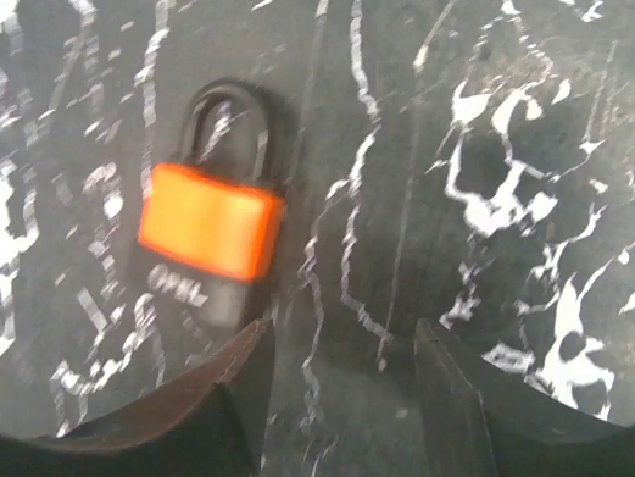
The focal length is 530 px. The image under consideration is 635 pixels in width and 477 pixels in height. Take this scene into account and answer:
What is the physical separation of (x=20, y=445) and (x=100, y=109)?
174 mm

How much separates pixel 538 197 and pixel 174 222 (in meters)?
0.107

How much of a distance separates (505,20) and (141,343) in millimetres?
167

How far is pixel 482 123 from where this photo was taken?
0.146 metres

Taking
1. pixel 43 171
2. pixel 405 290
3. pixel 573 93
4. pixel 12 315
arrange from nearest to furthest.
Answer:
pixel 573 93 → pixel 405 290 → pixel 43 171 → pixel 12 315

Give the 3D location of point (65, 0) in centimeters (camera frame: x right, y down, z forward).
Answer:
(-8.8, -8.3, 19.3)

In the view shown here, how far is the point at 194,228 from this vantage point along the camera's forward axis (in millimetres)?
162

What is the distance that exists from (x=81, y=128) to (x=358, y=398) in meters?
0.139

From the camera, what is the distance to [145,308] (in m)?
0.203

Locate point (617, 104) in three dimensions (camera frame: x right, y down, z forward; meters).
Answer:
(0.078, -0.035, 0.133)

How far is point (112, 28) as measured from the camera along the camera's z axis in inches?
7.37

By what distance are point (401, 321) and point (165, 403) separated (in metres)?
0.094

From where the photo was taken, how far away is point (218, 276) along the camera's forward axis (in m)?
0.161

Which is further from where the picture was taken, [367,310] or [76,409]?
[76,409]

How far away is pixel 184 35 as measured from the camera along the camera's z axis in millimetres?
177

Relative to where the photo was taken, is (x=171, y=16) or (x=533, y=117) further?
(x=171, y=16)

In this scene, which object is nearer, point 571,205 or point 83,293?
point 571,205

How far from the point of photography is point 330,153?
16.5cm

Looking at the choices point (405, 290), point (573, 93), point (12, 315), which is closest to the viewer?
point (573, 93)

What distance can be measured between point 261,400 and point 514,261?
81mm

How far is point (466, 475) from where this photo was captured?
0.270 ft

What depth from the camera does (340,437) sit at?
18.1cm

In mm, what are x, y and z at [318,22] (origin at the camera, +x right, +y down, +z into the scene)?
(1, -64, 159)
